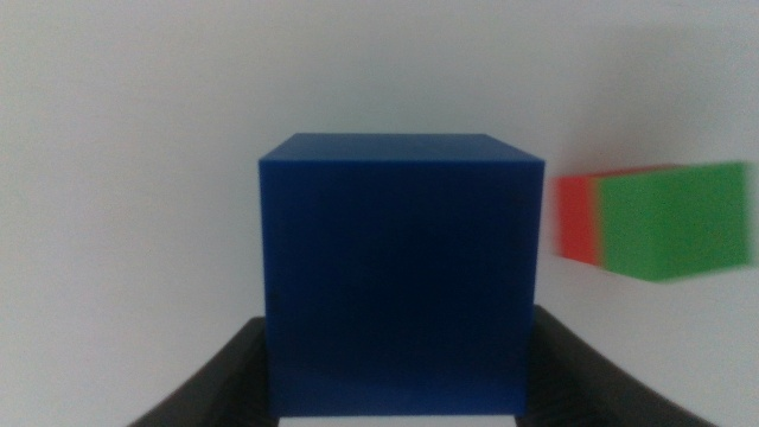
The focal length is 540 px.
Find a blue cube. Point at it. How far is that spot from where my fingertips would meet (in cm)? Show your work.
Where the fingertips would meet: pixel (402, 345), depth ≈ 11.9 cm
Blue cube: pixel (397, 273), depth ≈ 10.5 cm
Ahead = object depth − fingertip depth = 10.5 − 11.9 = -1.4 cm
Right of the fingertips ≈ -0.1 cm
Down from the fingertips ≈ -1.7 cm
Total distance = √(ahead² + right² + down²) = √((-1.4)² + (-0.1)² + (-1.7)²) = 2.2 cm
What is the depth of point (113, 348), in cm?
31.4
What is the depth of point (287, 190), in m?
0.102
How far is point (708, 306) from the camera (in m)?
0.340
